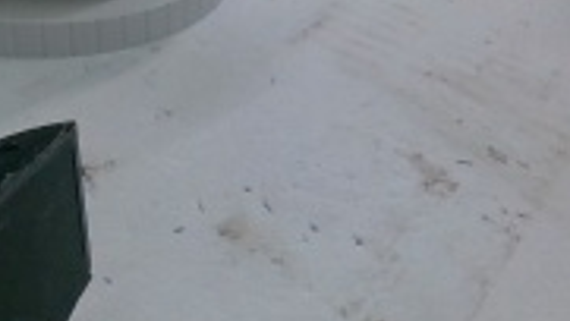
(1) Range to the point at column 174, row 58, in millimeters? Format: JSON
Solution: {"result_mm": 273}
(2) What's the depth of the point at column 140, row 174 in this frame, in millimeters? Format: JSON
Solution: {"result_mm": 220}
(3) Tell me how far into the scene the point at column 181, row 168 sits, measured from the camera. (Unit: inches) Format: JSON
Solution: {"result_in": 8.9}
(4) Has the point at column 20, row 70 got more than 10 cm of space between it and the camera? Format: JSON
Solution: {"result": true}
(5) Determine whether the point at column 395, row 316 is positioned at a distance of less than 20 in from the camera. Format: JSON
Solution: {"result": true}
